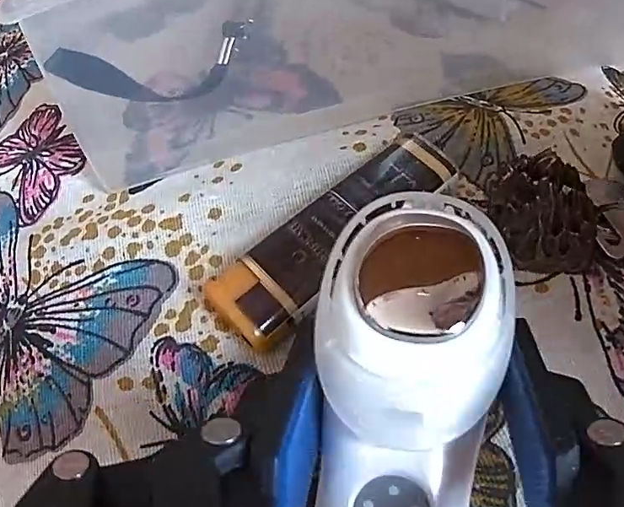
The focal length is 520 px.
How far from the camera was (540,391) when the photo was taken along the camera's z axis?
8.7 cm

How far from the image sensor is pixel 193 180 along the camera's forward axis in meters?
0.161

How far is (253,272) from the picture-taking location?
132 mm

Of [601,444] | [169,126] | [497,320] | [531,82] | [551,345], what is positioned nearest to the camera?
[601,444]

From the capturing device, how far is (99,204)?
6.32 inches

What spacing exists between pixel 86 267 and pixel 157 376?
4.3 cm

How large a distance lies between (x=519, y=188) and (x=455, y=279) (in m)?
0.049

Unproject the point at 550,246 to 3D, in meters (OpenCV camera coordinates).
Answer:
(0.065, -0.001, 0.131)

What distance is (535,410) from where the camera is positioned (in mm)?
83

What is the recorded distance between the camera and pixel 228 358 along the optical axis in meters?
0.130

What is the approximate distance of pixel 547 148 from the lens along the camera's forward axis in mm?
159

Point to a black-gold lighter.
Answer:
(332, 233)

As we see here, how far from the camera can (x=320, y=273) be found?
130mm

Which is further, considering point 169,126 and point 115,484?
point 169,126

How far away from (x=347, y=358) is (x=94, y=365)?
77 mm

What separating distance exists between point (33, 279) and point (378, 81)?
4.97 inches

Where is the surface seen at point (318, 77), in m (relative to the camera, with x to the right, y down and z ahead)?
(0.001, -0.052, 0.148)

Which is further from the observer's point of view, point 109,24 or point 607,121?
point 607,121
